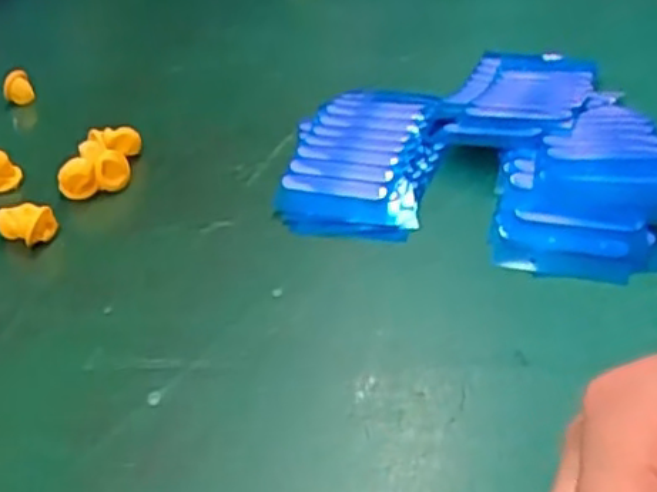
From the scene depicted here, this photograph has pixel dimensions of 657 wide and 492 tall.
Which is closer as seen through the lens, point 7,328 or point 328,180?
point 7,328

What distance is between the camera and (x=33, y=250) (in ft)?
1.282

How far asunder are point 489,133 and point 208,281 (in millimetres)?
157

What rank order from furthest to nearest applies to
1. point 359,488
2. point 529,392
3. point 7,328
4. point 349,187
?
point 349,187, point 7,328, point 529,392, point 359,488

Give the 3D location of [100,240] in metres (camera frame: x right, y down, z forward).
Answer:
(-0.109, -0.003, 0.402)

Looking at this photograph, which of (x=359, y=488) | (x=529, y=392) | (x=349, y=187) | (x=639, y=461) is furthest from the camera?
(x=349, y=187)

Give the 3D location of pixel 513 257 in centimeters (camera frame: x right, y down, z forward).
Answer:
(7.8, 0.5, 36.9)

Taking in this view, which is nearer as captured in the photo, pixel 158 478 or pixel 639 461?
pixel 639 461

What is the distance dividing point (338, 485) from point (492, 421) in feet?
0.197

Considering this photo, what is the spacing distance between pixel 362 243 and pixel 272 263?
0.139ft

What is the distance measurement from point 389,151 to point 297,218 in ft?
0.202

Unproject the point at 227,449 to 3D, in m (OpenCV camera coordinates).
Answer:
(-0.035, 0.070, 0.294)

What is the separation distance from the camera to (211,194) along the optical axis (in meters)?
0.428

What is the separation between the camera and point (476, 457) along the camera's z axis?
0.949 feet

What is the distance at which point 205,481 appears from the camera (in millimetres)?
284

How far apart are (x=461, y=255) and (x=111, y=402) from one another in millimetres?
160

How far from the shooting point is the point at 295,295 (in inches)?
14.21

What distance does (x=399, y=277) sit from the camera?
0.370 m

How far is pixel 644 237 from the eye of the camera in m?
0.371

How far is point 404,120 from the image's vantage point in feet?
1.485

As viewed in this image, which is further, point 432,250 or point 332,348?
point 432,250

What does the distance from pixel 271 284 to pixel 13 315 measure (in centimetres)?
11.1

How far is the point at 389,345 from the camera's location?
33.3 centimetres
